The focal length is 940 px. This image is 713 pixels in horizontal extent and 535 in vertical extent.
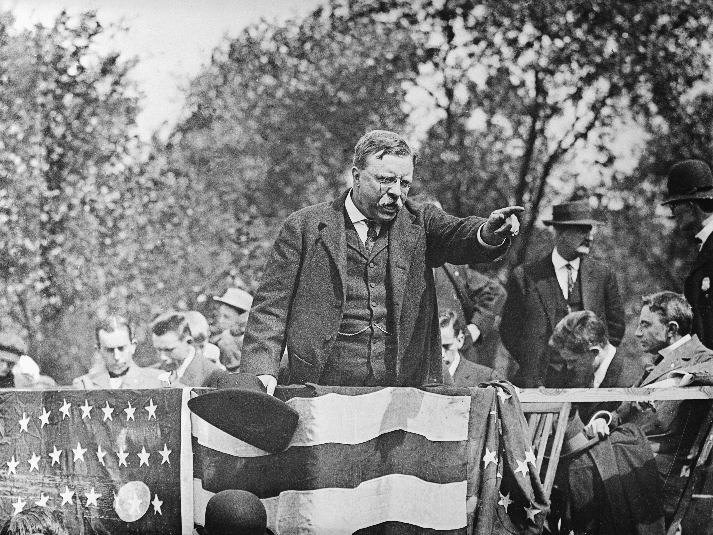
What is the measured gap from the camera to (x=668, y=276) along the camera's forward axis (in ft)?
21.8

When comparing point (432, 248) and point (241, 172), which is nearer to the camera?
point (432, 248)

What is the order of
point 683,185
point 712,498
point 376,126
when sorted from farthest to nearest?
point 376,126 > point 683,185 > point 712,498

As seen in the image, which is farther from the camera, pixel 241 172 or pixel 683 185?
pixel 241 172

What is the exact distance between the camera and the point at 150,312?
7987mm

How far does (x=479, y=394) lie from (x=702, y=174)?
3.20 metres

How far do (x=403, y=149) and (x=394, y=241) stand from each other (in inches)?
17.7

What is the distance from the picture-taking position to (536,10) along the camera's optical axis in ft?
23.8

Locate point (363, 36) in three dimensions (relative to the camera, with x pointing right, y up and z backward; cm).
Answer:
(6, 193, -781)

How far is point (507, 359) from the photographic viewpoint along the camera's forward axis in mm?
6729

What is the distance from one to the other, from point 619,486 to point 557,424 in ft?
2.56

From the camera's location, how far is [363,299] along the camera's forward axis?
4.50m

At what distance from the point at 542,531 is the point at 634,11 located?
14.4ft

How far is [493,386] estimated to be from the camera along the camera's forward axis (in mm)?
4320

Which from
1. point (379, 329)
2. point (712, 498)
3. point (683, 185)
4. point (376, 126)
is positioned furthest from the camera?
point (376, 126)

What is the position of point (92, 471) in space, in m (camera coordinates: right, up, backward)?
(-1.34, -1.03, -4.75)

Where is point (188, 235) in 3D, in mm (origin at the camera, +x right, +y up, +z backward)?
(-1496, 285, -8338)

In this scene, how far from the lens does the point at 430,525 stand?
4171 millimetres

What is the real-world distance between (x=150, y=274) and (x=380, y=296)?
4.17 m

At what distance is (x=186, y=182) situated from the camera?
837 cm

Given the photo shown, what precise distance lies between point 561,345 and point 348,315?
258 cm

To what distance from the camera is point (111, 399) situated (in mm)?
4752

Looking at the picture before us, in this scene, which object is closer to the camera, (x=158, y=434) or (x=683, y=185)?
(x=158, y=434)
